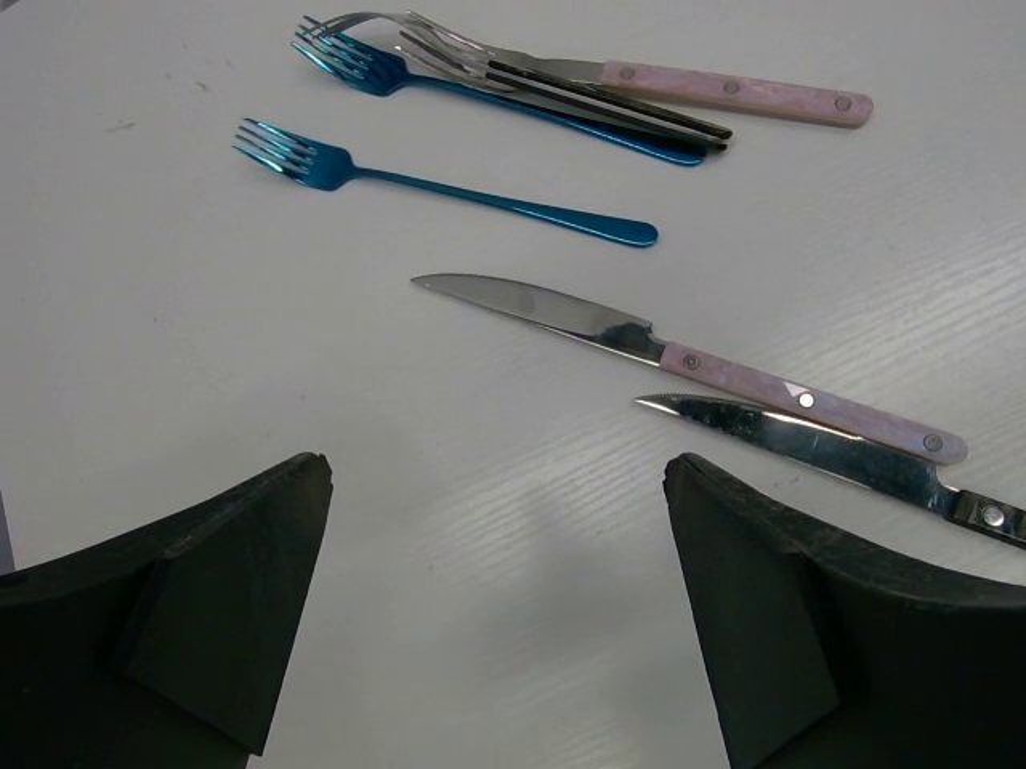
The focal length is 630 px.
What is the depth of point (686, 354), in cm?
25.7
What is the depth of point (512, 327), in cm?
28.1
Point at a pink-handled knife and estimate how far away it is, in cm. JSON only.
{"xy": [690, 361], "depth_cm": 25.5}
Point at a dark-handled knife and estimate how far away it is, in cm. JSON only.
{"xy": [834, 457], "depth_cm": 23.8}
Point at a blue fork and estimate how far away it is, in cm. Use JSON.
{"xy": [433, 193], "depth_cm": 30.2}
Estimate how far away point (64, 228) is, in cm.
35.0
